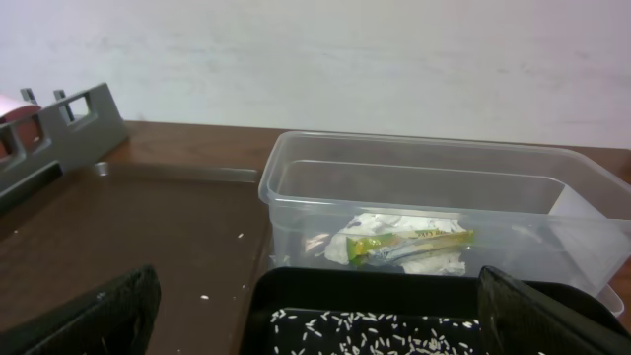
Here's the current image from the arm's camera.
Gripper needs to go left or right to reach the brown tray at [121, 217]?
Left
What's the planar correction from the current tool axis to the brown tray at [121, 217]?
Left: 22.7 centimeters, then down: 12.9 centimeters
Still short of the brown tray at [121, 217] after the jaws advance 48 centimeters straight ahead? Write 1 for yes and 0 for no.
0
